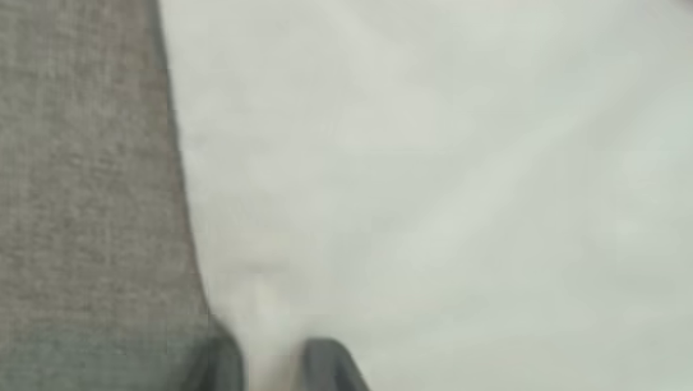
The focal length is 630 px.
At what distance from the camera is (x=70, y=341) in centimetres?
9.4

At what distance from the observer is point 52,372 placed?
0.306ft

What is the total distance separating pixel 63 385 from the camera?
0.307ft

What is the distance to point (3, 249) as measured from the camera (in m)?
0.092

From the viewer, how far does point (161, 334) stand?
0.314ft

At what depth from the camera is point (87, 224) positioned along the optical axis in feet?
0.310

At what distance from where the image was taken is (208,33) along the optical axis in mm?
98
